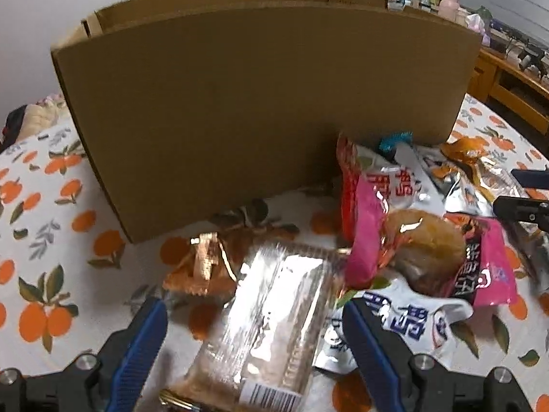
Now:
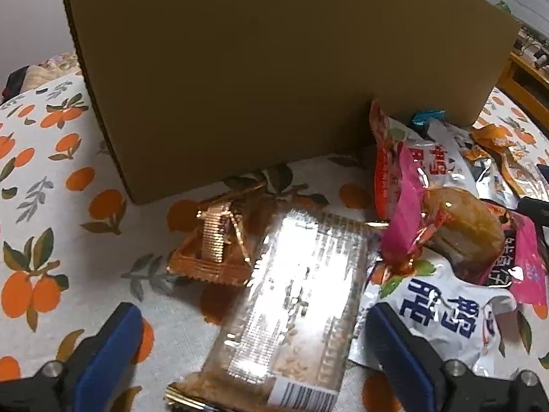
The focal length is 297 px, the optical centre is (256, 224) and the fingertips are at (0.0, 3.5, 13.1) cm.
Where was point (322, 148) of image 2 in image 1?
[295, 181]
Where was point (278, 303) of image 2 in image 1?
[250, 320]
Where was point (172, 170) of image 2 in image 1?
[161, 213]
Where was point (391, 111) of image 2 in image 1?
[358, 140]
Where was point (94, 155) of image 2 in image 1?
[95, 199]
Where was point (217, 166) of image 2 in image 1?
[200, 205]
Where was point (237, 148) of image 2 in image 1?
[216, 190]
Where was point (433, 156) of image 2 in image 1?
[398, 179]
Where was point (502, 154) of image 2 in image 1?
[473, 166]
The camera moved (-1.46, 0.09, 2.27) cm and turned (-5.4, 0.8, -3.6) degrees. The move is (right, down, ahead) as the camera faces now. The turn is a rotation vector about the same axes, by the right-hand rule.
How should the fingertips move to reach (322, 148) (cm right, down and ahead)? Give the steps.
In image 1: (295, 181)
Lens distortion: too large to triangulate
Estimated depth ≈ 17.1 cm
Right of the camera ≈ 4.0 cm
Down from the camera ≈ -4.5 cm
From the fingertips = (right, down, depth) - fingertips = (4.0, -4.5, 17.1) - (0.0, 3.5, 13.1) = (4.0, -8.0, 4.0) cm
Between the fingers? no
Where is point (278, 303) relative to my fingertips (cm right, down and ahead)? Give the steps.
In image 1: (250, 320)
Lens distortion: small
Without the rotation = (250, 320) rotated by (5.4, -0.8, 3.6) degrees = (241, 289)
Shift in x = 241 - 278 = -37 px
Pixels from centre = 241 - 256 = -15 px
Depth = (focal length · move right - pixels from centre · move ahead) / shift = (297 · (-1.46) - (-15) · 2.27) / (-37) = (-433.62 - (-34.05)) / (-37) = -399.57 / (-37) = 10.8 cm
Right of the camera = (x - centre x) · depth / focal length = (278 - 256) · 10.8 / 297 = 0.8 cm
Down from the camera = (y - centre y) · depth / focal length = (303 - 224) · 10.8 / 297 = 2.9 cm
From the fingertips = (right, down, depth) - fingertips = (0.8, 2.9, 10.8) - (0.0, 3.5, 13.1) = (0.8, -0.6, -2.3) cm
Between the fingers? maybe
